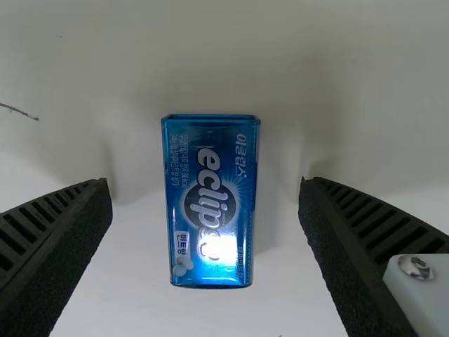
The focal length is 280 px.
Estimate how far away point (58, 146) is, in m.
0.129
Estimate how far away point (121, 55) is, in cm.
11.5
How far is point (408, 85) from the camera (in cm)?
11.7
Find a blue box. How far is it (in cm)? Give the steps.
Pixel: (211, 152)
Edge pixels: (166, 201), (255, 201)
Apparent size = 255 − 166 = 89 px
Physical size ≈ 3.7 cm
Distance = focal length × physical size / apparent size = 280 × 3.7 / 89 = 11.6 cm
